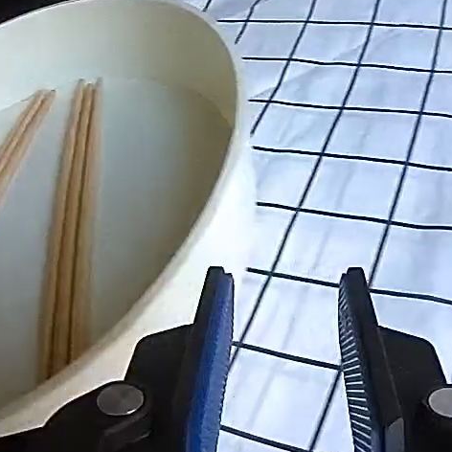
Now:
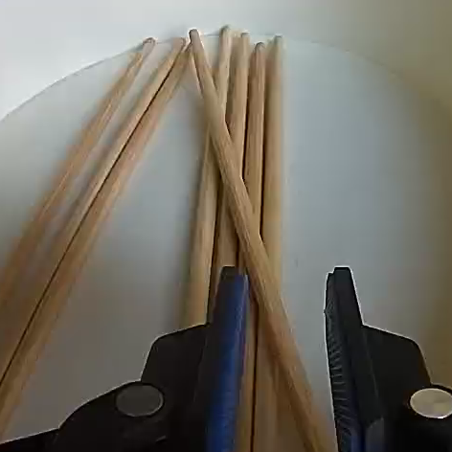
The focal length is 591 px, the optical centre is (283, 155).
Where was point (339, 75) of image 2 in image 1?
[141, 92]
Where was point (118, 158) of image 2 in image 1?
[4, 167]
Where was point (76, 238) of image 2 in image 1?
out of view
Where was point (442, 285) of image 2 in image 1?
[192, 198]
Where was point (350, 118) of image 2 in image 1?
[145, 116]
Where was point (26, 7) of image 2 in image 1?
out of view
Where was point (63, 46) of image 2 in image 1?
out of view
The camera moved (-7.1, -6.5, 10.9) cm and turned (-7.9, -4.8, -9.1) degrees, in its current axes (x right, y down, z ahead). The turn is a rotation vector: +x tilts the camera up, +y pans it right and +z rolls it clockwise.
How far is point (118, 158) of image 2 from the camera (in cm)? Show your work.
Match in image 1: (4, 167)
Lens distortion: too large to triangulate
Depth by eye ≈ 23.6 cm
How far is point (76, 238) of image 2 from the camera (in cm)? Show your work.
Match in image 1: out of view, so can't triangulate
Depth by eye ≈ 21.3 cm
